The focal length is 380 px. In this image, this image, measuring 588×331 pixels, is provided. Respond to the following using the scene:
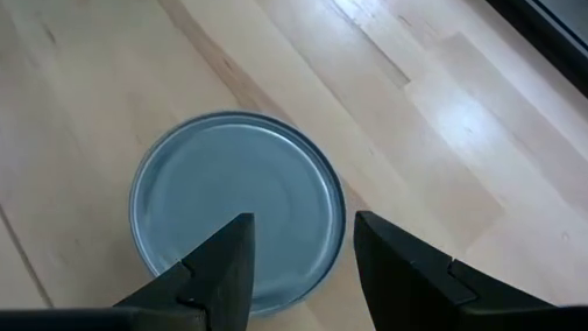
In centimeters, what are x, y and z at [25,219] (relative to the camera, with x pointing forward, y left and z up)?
(15.4, 11.4, -2.3)

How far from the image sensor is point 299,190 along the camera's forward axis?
15.6 cm

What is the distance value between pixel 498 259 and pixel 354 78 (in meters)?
0.13

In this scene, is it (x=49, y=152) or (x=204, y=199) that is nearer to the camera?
(x=204, y=199)

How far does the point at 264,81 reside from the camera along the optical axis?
220 mm

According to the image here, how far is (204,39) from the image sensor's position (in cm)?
22.2

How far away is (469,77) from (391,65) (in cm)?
6.0

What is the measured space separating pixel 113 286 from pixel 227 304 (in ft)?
0.35

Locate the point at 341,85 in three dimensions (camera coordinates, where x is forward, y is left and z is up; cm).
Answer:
(23.4, -2.9, 4.9)

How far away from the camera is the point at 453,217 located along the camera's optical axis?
0.699 ft

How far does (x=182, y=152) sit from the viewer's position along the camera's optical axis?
15.3 centimetres

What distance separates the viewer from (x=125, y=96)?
191 mm

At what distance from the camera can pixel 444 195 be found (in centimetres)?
21.8

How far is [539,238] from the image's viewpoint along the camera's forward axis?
0.22 meters

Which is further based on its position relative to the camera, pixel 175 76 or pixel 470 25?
pixel 470 25

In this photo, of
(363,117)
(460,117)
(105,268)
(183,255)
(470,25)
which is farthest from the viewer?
(470,25)

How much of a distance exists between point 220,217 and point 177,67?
0.10 meters

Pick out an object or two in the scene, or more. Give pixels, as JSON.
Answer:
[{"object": "can", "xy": [239, 211]}]
